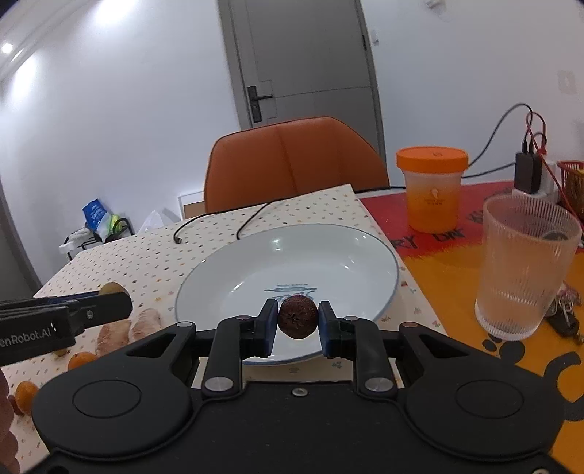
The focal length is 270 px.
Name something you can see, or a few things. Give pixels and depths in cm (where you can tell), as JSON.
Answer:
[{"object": "orange-lidded jar", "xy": [433, 190], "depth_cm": 31.9}, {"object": "charger", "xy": [527, 171], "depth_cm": 32.5}, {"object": "dark brown wrinkled round fruit", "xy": [298, 316], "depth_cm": 12.2}, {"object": "ribbed glass tumbler", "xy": [526, 266]}]

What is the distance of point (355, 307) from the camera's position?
0.765ft

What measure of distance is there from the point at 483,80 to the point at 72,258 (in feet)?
9.080

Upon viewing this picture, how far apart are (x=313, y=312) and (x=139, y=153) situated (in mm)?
1958

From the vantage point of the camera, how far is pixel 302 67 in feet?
4.734

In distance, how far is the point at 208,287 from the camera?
277 millimetres

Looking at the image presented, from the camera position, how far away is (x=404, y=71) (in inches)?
43.49

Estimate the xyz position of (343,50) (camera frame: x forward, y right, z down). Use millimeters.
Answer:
(1400, 273, -1205)

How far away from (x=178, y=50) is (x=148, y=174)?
88.8 centimetres

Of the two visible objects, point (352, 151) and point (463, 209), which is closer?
point (463, 209)

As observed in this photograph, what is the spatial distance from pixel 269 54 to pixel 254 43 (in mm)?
131

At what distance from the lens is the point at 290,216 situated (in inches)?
18.43

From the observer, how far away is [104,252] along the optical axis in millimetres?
507

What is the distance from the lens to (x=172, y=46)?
1300mm

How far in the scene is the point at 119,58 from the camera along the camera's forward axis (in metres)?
1.261

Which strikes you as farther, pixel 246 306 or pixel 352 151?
pixel 352 151

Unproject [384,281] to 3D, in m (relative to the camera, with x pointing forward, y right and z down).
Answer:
(0.225, 0.072, 0.035)

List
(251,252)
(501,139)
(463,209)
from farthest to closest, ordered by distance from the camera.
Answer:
1. (501,139)
2. (463,209)
3. (251,252)
